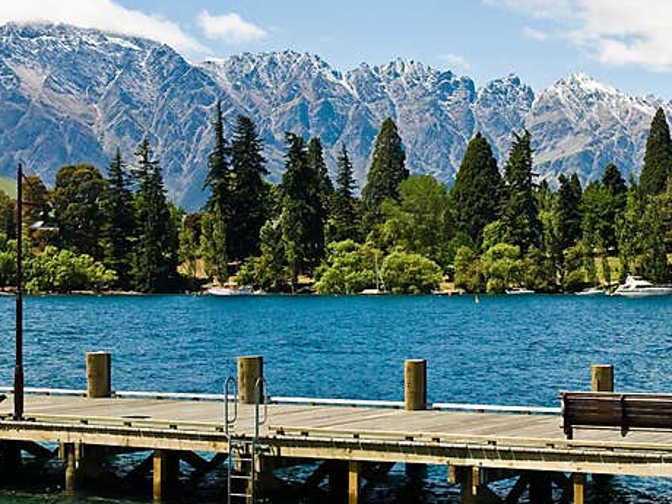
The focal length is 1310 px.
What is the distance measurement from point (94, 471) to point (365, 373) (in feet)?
141

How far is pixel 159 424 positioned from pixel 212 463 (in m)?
2.36

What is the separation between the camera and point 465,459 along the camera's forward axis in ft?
84.6

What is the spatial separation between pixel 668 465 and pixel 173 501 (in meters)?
11.7

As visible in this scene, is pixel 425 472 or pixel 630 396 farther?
pixel 425 472

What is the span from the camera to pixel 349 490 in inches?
1088

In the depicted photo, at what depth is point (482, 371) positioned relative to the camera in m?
71.7

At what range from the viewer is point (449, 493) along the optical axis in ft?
101

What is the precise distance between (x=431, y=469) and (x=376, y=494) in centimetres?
395

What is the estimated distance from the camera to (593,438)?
25818mm

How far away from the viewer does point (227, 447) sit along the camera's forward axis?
28.3 m

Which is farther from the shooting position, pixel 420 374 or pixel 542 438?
pixel 420 374

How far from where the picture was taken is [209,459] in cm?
3223

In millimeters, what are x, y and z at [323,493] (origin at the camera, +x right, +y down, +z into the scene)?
(-288, 5540, 30014)

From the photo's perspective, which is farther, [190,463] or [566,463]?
[190,463]

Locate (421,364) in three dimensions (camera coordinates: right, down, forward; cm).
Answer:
(212, 280, 3243)

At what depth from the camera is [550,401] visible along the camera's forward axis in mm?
55169

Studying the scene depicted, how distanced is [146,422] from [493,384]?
3577 centimetres

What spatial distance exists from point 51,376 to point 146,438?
4234cm

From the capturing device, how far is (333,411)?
32.7 m

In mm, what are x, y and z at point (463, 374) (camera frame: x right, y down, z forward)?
(6837, 6579, 69766)
